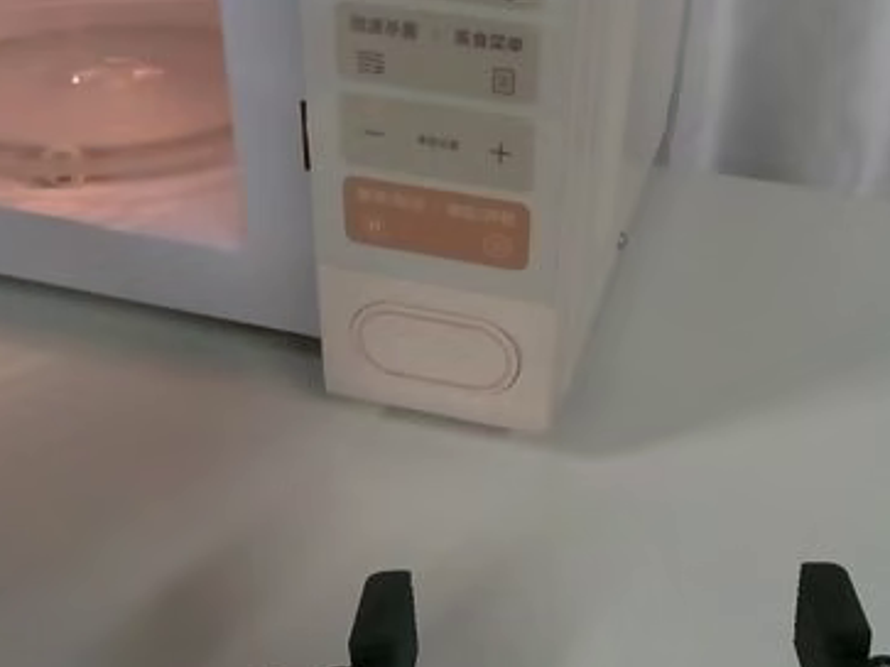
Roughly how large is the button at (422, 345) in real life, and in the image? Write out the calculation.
True size ≈ 5.7 cm
Opposite edges: (355, 332), (521, 364)
Apparent size = sqrt((521 - 355)^2 + (364 - 332)^2) = 169 px
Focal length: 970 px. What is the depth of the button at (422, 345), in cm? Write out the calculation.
Depth = focal length * true size / apparent size = 970 * 5.7 / 169 = 32.7 cm
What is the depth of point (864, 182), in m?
0.614
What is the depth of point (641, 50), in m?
0.360
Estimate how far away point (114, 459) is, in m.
0.319
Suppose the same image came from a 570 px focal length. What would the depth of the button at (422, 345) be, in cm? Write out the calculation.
Depth = focal length * true size / apparent size = 570 * 5.7 / 169 = 19.2 cm
